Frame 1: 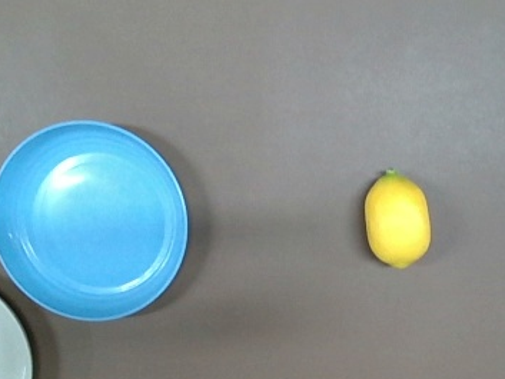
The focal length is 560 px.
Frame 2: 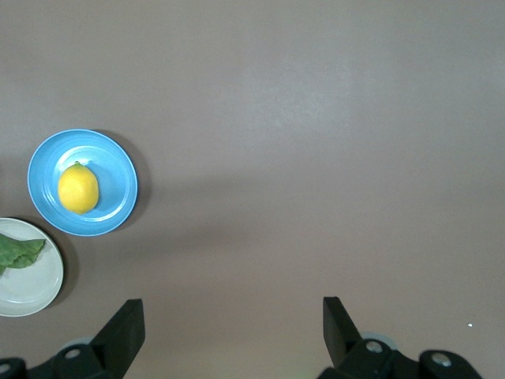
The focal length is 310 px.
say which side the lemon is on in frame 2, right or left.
left
